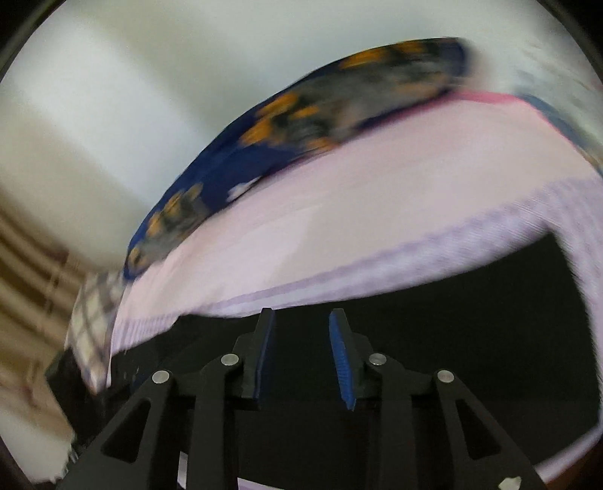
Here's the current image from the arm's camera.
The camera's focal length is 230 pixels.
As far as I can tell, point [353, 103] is 310 millimetres from the camera.
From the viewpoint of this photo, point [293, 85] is 317 millimetres away.
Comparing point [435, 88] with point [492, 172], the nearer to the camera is point [492, 172].
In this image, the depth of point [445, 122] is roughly 270 millimetres.
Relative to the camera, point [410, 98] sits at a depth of 301 millimetres.
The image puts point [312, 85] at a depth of 303 millimetres.
